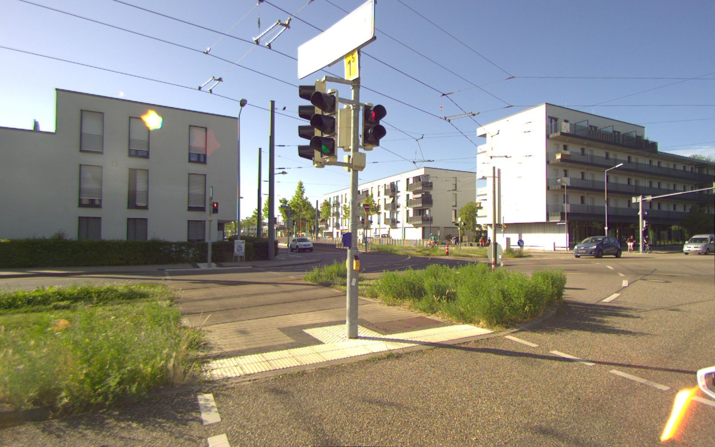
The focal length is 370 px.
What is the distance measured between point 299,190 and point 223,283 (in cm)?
4480

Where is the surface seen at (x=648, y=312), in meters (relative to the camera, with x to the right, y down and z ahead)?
(5.19, 1.50, 6.61)

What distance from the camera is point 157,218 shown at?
2214 centimetres

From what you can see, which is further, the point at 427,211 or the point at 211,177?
the point at 427,211

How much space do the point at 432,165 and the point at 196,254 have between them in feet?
172

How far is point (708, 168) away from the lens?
60.7m

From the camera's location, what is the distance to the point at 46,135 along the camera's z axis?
1955 cm

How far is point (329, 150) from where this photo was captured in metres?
4.50

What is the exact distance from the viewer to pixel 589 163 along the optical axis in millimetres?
44233

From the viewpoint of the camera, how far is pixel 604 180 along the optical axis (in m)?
47.7

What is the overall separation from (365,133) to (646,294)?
25.5 feet

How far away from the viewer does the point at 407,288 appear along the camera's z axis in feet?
26.0

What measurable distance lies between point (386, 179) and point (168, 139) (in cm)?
5634

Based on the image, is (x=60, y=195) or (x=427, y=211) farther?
(x=427, y=211)

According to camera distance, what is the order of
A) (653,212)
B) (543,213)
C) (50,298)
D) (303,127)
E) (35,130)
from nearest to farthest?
(303,127)
(50,298)
(35,130)
(543,213)
(653,212)

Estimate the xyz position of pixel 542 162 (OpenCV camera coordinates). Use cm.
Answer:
(2111, -708, 4252)

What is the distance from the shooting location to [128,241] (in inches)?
709

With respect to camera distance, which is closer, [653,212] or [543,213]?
[543,213]

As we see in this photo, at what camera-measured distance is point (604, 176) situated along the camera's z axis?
48.1 m

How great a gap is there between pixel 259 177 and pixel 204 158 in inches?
614

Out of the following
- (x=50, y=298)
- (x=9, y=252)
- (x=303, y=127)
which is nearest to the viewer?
(x=303, y=127)

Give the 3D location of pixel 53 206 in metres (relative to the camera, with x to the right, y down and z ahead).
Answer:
(-16.46, -0.99, 19.64)

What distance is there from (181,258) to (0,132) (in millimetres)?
10794
